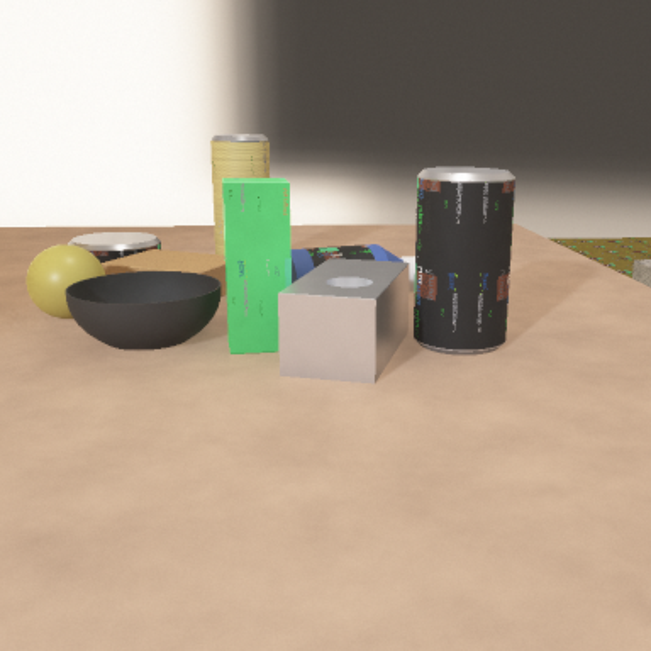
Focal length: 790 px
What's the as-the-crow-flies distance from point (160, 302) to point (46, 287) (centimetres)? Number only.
12.4
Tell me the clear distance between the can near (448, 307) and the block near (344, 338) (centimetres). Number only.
0.7
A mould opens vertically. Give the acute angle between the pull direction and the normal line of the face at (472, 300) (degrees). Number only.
90
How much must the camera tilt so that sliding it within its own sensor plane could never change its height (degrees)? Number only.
74
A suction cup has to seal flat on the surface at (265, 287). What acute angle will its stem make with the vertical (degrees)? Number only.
90
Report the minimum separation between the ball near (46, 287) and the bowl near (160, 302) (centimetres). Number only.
1.2
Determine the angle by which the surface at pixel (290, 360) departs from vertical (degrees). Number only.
0
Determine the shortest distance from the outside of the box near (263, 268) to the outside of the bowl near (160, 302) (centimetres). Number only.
0.6
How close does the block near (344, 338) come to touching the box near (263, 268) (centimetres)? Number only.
0.8
